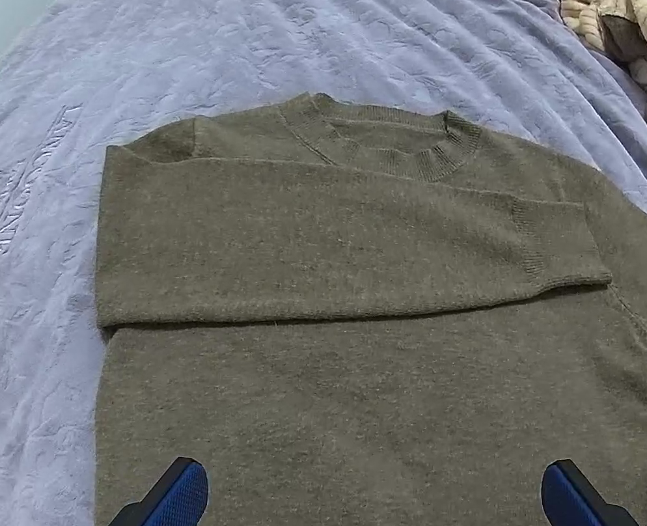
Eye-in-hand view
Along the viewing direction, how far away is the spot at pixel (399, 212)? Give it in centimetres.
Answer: About 29.8 cm.
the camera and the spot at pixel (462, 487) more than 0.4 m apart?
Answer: No.
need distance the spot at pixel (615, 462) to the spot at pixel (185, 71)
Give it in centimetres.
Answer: Best guess: 53.3 cm.
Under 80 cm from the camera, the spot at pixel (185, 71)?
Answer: Yes.
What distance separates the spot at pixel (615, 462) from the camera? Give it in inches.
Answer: Maybe 7.9 in.
